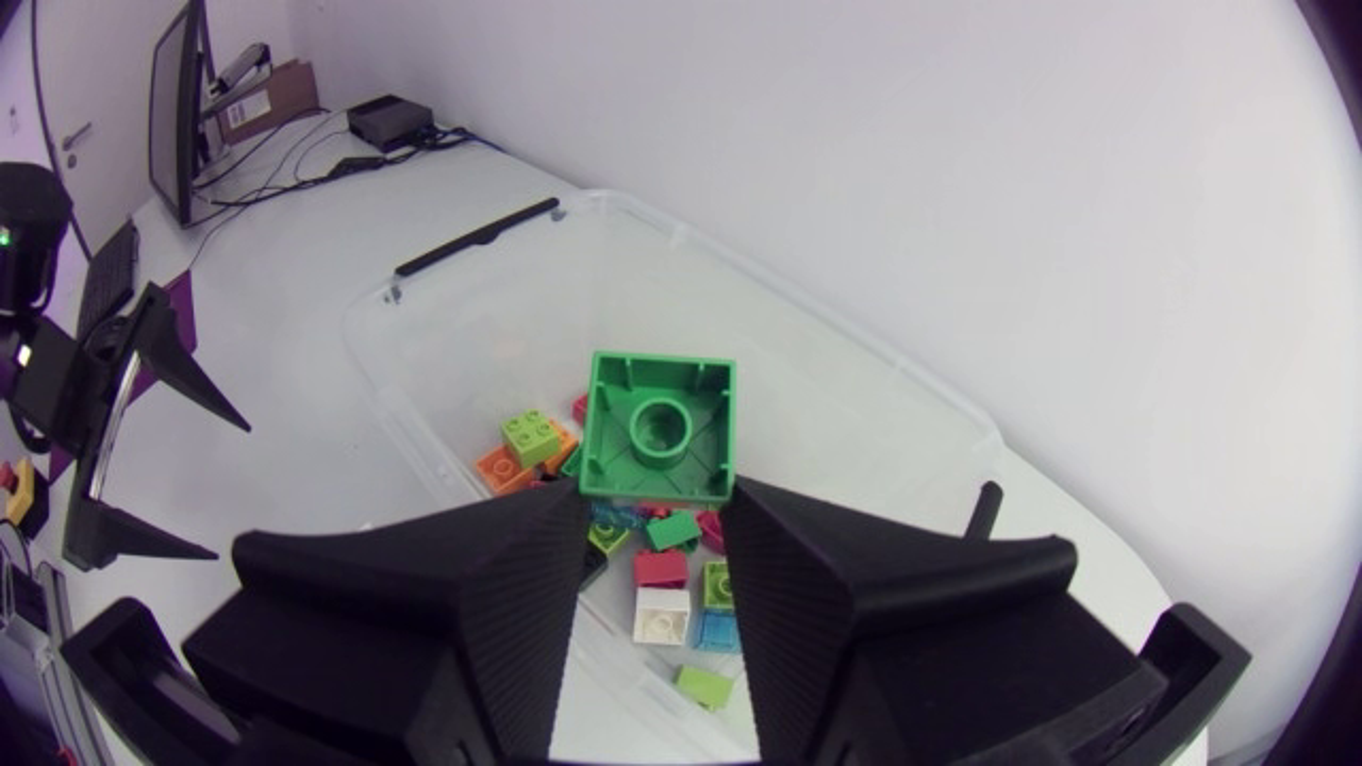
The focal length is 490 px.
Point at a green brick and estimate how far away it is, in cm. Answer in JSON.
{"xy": [662, 426], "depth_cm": 10.6}
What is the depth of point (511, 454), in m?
0.328
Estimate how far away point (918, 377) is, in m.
0.206
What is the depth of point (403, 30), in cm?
75.3
